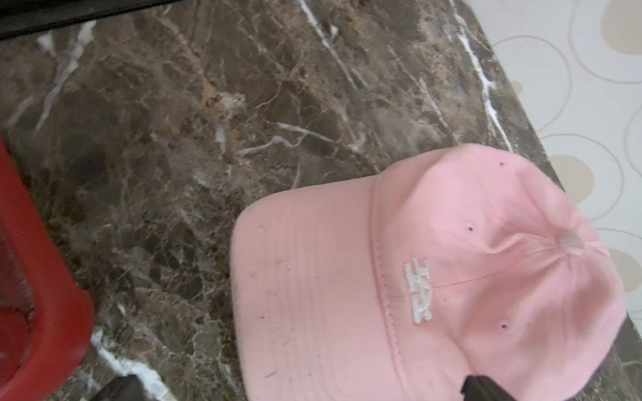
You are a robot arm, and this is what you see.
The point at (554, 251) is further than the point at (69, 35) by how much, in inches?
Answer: 1.4 inches.
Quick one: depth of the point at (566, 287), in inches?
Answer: 7.7 inches.
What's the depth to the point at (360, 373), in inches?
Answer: 6.6 inches.
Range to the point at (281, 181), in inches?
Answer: 8.5 inches.
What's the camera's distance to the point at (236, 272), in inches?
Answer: 6.0 inches.
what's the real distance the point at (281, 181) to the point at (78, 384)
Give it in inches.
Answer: 5.7 inches.
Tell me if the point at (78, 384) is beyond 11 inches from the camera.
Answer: No.
